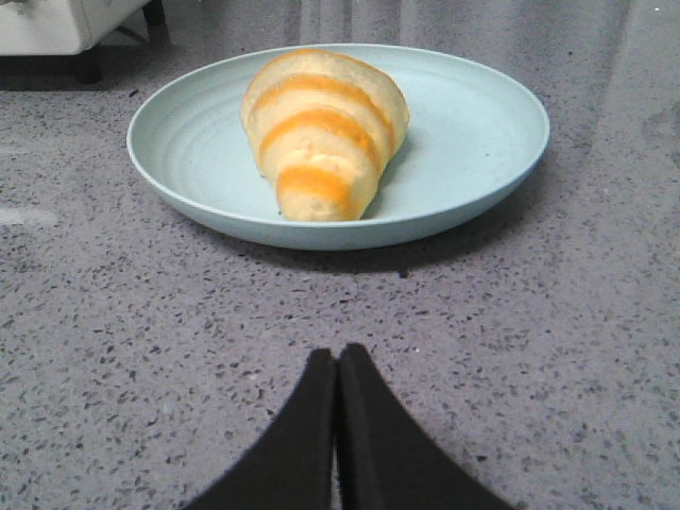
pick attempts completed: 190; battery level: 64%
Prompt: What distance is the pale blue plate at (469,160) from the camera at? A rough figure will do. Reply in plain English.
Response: The distance between the camera and the pale blue plate at (469,160) comes out to 0.27 metres.

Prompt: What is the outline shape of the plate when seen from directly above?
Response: Round

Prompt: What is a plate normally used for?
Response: Serving or holding food

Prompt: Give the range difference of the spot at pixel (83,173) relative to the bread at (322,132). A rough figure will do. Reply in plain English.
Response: From the camera, the spot at pixel (83,173) is more distant than the bread at (322,132) by 0.05 metres.

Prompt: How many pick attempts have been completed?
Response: 190 pick attempts

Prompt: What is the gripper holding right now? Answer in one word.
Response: Nothing

